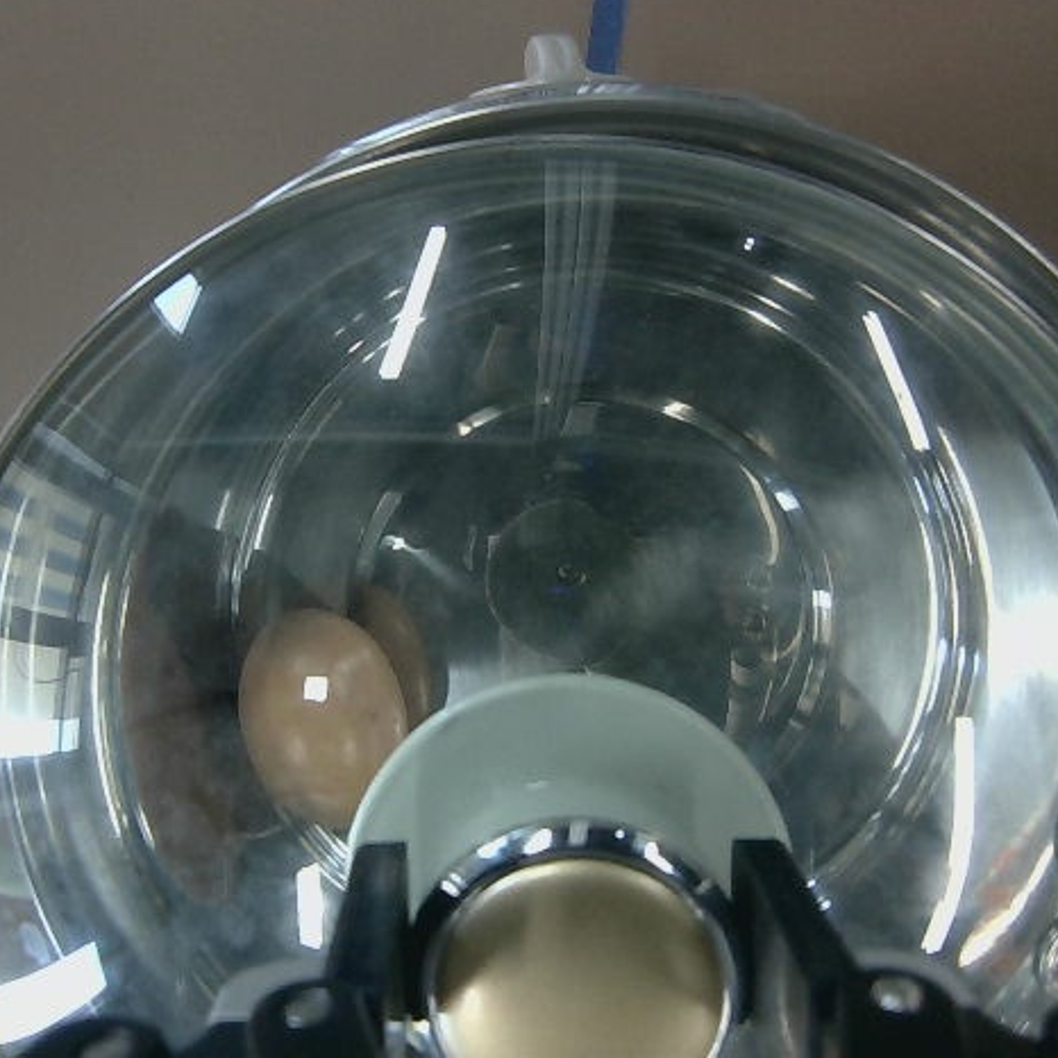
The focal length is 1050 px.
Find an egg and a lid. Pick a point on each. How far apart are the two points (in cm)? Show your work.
Egg: at (325, 716), depth ≈ 26.3 cm
Lid: at (652, 389), depth ≈ 28.1 cm
Offset in the image plane ≈ 11.9 cm
Depth offset = 28.1 − 26.3 = 1.8 cm
Total distance = √(offset in the image plane² + depth offset²) = √(11.9² + 1.8²) = 12.0 cm
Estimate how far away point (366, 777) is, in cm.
26.5
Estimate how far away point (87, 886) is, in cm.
22.0
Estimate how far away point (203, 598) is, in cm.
24.5
